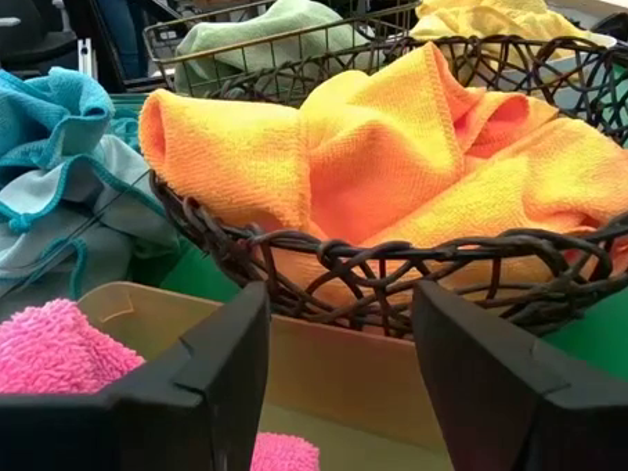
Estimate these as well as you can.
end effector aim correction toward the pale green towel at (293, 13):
Left 1.5 cm; up 10.4 cm
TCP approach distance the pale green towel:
40.2 cm
